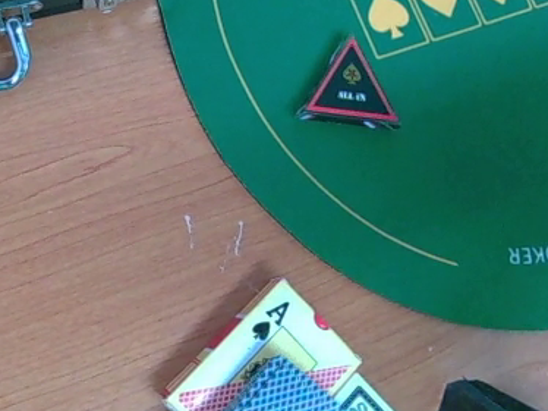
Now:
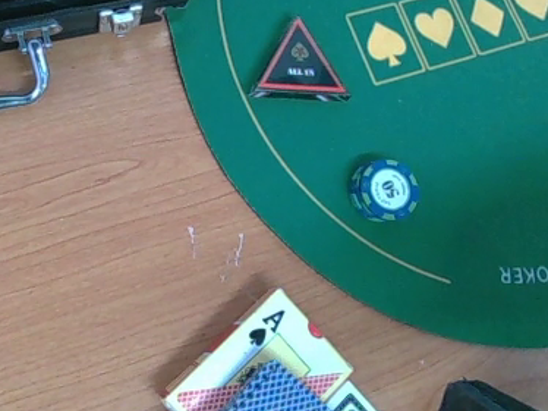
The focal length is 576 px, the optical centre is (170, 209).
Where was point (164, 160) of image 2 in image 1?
[157, 145]
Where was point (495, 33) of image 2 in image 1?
[501, 0]
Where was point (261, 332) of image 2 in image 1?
[265, 325]
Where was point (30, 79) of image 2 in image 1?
[9, 62]
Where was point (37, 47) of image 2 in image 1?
[16, 26]
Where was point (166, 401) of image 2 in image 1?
[167, 401]
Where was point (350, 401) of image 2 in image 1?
[359, 394]
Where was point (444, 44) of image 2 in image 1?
[449, 14]
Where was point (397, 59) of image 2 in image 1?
[400, 31]
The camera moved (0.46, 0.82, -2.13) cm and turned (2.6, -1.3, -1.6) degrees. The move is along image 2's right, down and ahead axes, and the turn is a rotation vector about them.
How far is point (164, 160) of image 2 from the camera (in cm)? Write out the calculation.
Same point in image 1: (157, 145)
Lens distortion: small
Corrected for the turn = (157, 145) rotated by (-2.6, 1.3, 1.6) degrees = (172, 171)
Disparity in y = 171 − 160 = 11 px
Pixels from centre = 171 − 209 = -38 px
Depth = (focal length × move down − pixels from centre × move ahead) ÷ disparity = (576 × 0.82 − (-38) × (-2.13)) ÷ 11 = (472.32 − 80.94) ÷ 11 = 391.38 ÷ 11 = 35.6 cm
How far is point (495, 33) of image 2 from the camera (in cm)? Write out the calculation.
Same point in image 1: (501, 0)
Lens distortion: small
Corrected for the turn = (501, 0) rotated by (-2.6, 1.3, 1.6) degrees = (519, 36)
Disparity in x = 519 − 495 = 24 px
Pixels from centre = 519 − 170 = 349 px
Depth = (focal length × move right − pixels from centre × move ahead) ÷ disparity = (576 × 0.46 − 349 × (-2.13)) ÷ 24 = (264.96 − (-743.37)) ÷ 24 = 1008.33 ÷ 24 = 42.0 cm
